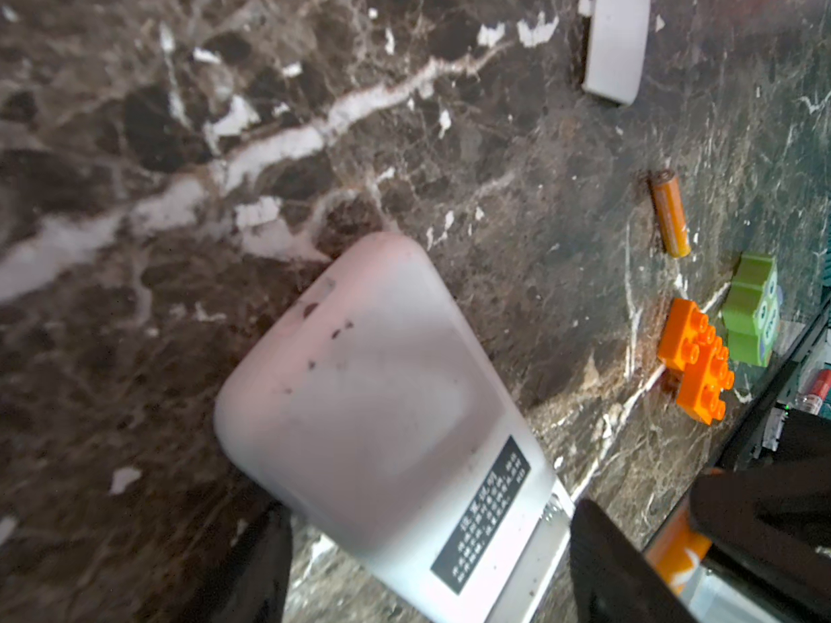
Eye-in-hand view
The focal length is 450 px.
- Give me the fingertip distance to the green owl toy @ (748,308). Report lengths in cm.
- 28.2 cm
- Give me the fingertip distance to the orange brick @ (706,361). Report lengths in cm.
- 19.8 cm
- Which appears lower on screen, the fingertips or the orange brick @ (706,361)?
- the fingertips
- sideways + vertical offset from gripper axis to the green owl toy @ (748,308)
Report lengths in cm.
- 20.7 cm right / 6.3 cm down
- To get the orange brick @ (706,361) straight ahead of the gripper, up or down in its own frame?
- down
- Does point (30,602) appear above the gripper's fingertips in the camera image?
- no
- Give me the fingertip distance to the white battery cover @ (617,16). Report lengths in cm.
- 16.1 cm
